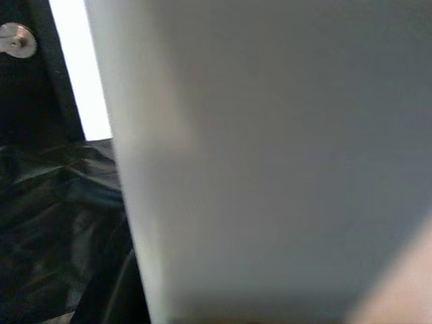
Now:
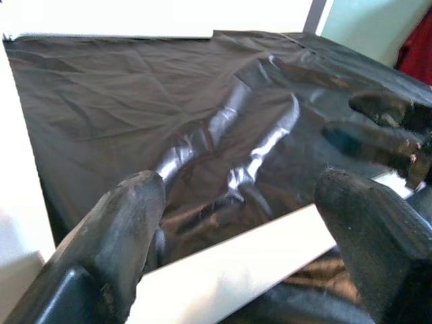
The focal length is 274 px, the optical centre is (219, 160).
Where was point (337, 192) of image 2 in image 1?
on the gripper
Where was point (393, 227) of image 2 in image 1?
on the gripper
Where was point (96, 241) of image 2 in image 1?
on the gripper
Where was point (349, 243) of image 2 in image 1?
on the gripper
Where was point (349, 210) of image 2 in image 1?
on the gripper
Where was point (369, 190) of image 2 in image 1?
on the gripper
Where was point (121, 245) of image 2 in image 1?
on the gripper
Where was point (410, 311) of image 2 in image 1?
on the gripper
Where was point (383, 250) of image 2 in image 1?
on the gripper
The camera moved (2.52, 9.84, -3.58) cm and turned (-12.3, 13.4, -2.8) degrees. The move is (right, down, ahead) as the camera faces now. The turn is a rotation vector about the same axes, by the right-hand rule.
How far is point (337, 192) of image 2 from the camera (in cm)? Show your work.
Match in image 1: it moves with the camera, so can't triangulate
Depth ~ 8.7 cm
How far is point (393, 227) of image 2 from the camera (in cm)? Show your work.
Match in image 1: it moves with the camera, so can't triangulate
Depth ~ 6.4 cm
